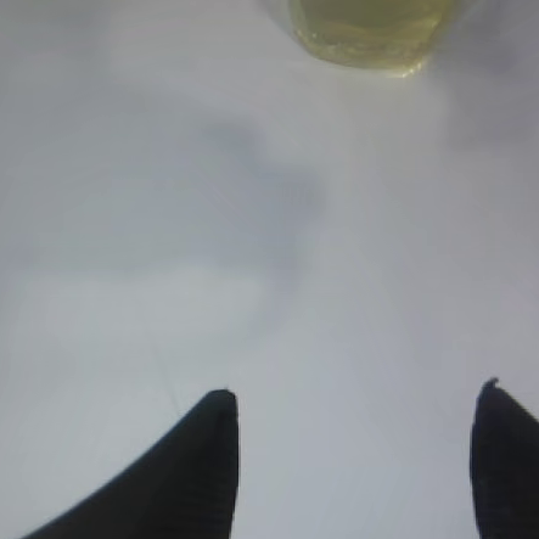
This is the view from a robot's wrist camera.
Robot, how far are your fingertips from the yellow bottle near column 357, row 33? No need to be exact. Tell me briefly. The separation between the fingertips and the yellow bottle near column 357, row 33 measures 6in.
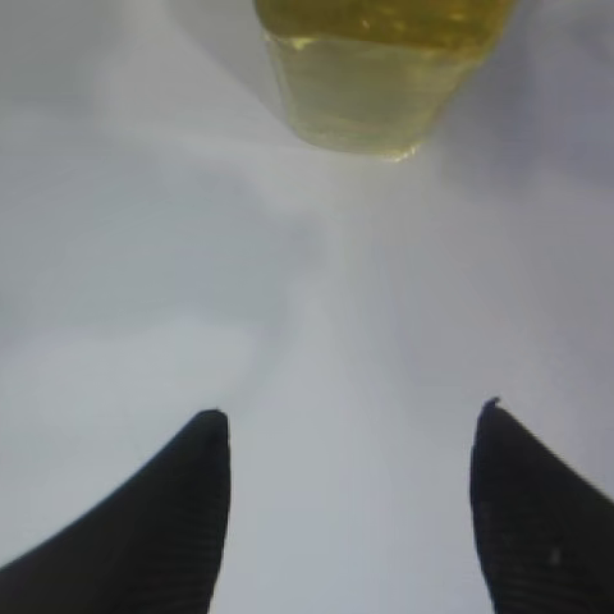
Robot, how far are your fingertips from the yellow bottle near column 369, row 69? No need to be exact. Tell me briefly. The separation between the fingertips and the yellow bottle near column 369, row 69 measures 4in.
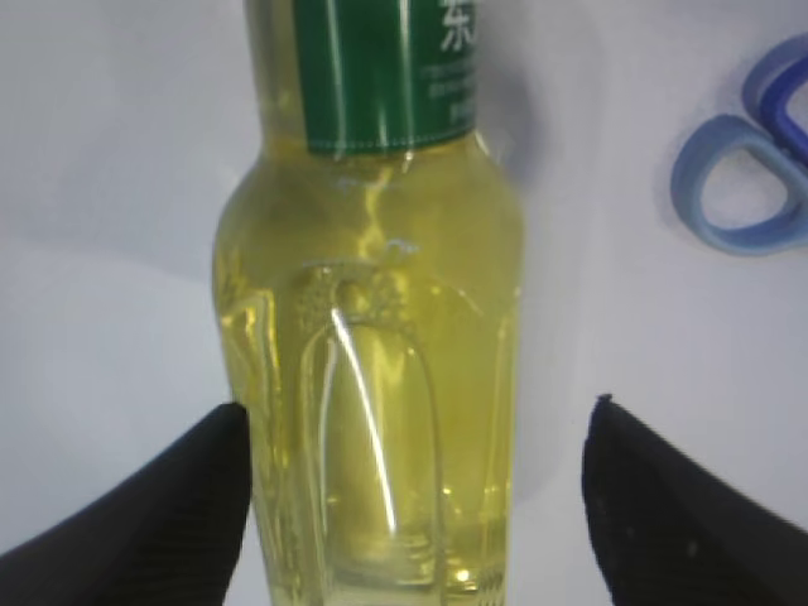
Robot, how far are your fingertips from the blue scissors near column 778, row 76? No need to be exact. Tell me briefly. The separation between the fingertips and the blue scissors near column 778, row 76 measures 4in.
